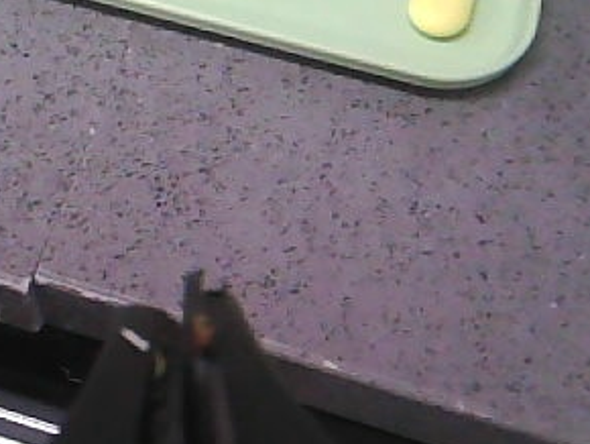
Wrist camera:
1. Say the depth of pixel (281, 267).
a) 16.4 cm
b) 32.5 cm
b
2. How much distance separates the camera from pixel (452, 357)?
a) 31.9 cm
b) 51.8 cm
a
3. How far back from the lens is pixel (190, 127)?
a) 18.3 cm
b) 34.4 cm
b
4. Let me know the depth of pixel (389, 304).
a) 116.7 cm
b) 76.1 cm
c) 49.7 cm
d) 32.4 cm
d
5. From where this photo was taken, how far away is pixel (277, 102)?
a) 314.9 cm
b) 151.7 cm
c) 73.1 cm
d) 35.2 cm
d
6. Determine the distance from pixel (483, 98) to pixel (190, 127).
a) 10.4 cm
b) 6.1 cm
a
